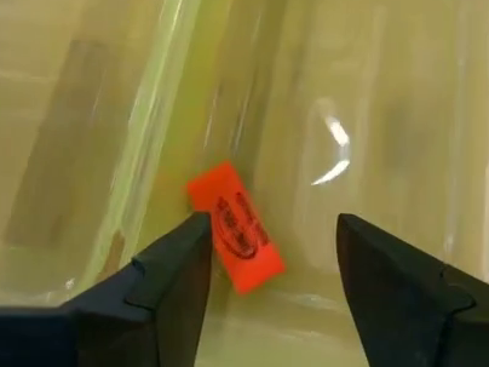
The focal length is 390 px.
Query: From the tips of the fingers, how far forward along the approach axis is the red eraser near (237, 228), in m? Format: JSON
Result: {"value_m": 0.042}
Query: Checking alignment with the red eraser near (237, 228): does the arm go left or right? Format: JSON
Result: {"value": "left"}
